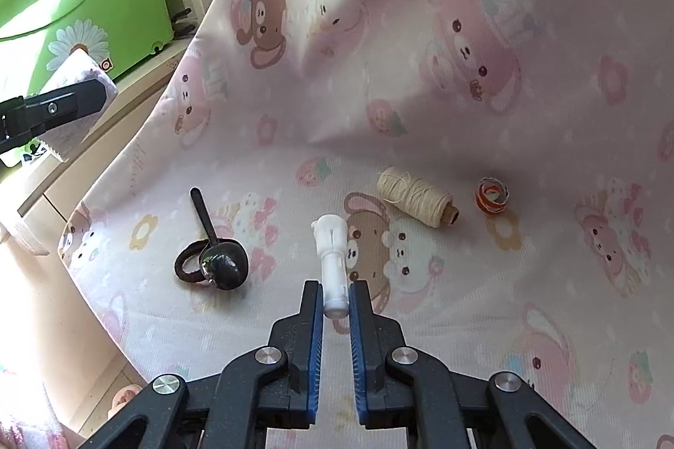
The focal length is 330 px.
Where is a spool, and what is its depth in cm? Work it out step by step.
Pixel: (421, 199)
Endpoints: (379, 177), (456, 219)
Apparent size = sqrt((456 - 379)**2 + (219 - 177)**2) = 88 px
Actual size ~ 5.5 cm
Depth = focal length * actual size / apparent size = 330 * 5.5 / 88 = 20.6 cm
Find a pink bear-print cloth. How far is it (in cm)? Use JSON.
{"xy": [460, 18], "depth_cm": 14.9}
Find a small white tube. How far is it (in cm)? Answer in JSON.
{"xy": [330, 229], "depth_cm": 14.4}
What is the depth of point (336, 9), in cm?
18.7
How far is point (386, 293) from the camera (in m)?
0.18
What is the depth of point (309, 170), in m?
0.26
